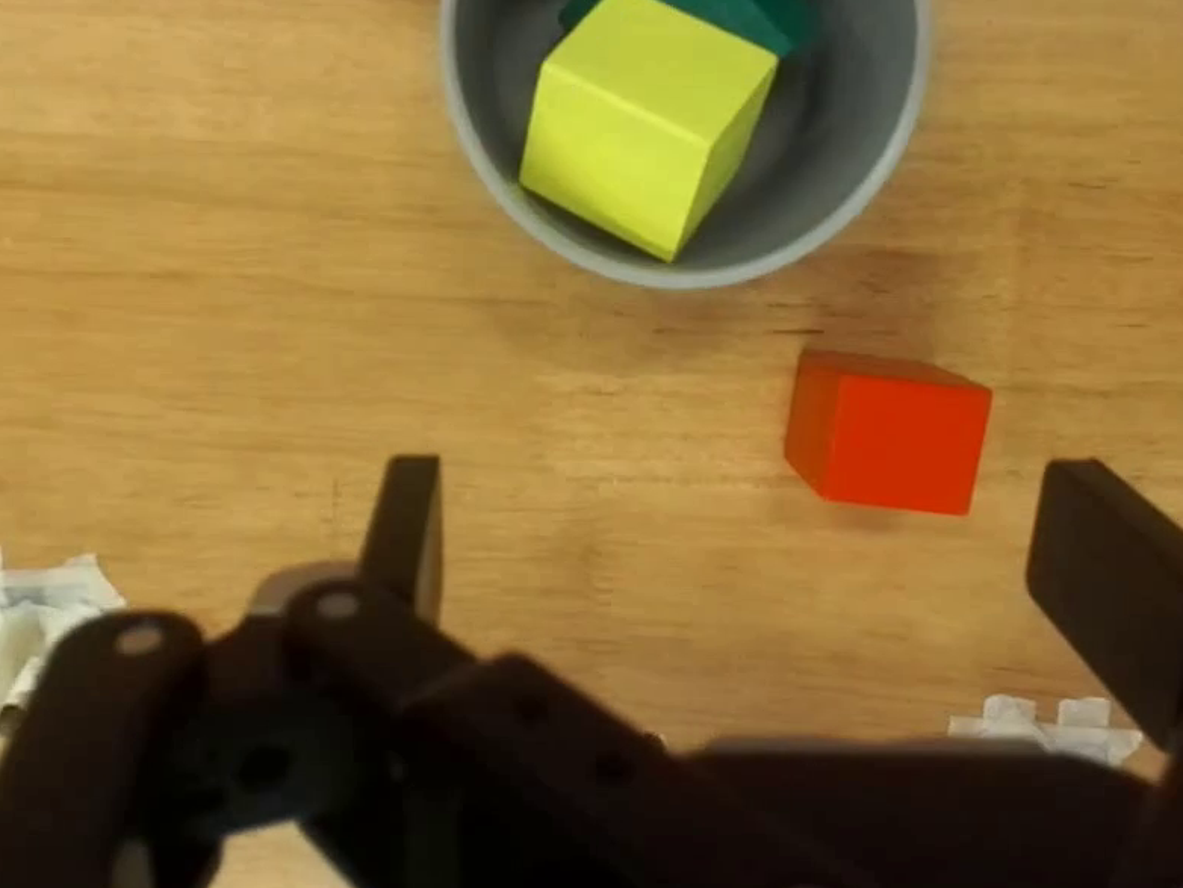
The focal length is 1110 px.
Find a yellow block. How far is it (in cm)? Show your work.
Location: (654, 85)
Edge pixels: (588, 220), (690, 17)
Size in pixels = sqrt((690 - 588)**2 + (220 - 17)**2) = 227 px
True size ~ 4.1 cm
Distance from the camera = focal length * true size / size in pixels = 1110 * 4.1 / 227 = 20.0 cm
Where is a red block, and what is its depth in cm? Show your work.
Location: (890, 418)
Edge pixels: (877, 505), (896, 363)
Size in pixels = sqrt((896 - 877)**2 + (505 - 363)**2) = 143 px
True size ~ 3.0 cm
Distance from the camera = focal length * true size / size in pixels = 1110 * 3.0 / 143 = 23.3 cm
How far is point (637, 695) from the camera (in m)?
0.28
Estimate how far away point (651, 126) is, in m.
0.19
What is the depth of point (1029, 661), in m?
0.28
